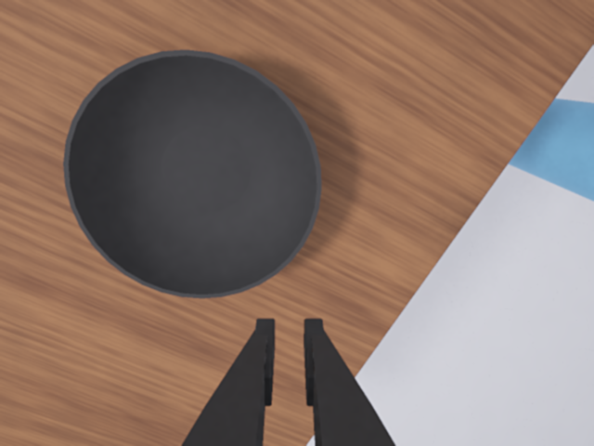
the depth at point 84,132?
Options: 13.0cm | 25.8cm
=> 25.8cm
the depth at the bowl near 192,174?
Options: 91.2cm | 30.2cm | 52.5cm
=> 30.2cm
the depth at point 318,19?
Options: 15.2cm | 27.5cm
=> 27.5cm
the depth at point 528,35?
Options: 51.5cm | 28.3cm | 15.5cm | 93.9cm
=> 28.3cm
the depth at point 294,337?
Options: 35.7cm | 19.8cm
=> 35.7cm
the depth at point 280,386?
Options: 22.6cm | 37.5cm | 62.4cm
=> 37.5cm
